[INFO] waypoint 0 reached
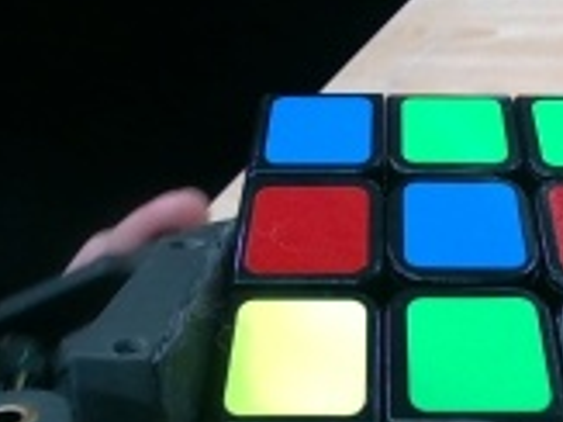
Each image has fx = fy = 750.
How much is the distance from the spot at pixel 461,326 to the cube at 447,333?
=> 0.2 cm
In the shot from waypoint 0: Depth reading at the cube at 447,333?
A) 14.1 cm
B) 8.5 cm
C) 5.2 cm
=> B
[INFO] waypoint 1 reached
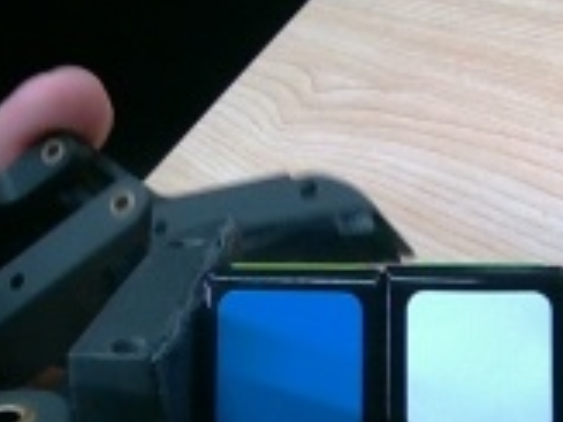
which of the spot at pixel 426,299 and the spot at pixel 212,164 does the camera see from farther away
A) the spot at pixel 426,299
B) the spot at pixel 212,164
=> B
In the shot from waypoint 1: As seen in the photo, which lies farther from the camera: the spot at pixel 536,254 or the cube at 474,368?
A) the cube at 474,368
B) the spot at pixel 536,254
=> B
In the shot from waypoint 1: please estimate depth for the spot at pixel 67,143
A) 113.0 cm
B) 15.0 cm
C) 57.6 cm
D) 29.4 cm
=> B
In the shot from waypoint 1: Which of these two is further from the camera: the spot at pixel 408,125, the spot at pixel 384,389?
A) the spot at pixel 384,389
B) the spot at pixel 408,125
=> B
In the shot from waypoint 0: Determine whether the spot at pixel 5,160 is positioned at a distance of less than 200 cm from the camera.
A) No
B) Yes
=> B
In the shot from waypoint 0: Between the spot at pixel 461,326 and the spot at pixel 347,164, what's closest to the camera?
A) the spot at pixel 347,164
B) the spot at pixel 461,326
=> B
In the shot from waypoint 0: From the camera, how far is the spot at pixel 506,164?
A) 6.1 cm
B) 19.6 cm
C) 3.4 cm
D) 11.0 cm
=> D
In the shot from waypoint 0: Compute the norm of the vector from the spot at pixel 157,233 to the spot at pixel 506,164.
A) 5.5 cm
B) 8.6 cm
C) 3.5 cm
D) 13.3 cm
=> D
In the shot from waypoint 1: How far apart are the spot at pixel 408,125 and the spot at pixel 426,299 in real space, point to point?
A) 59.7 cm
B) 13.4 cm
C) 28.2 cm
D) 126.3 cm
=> C
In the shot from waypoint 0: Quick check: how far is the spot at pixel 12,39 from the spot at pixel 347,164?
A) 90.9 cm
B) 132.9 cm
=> A
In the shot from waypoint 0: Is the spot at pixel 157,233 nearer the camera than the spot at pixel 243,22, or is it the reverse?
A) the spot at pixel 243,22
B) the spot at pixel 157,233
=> B
